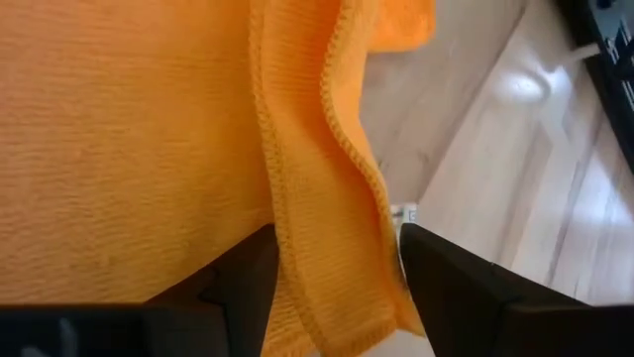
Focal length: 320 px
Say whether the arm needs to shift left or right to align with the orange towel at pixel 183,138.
Left, I think.

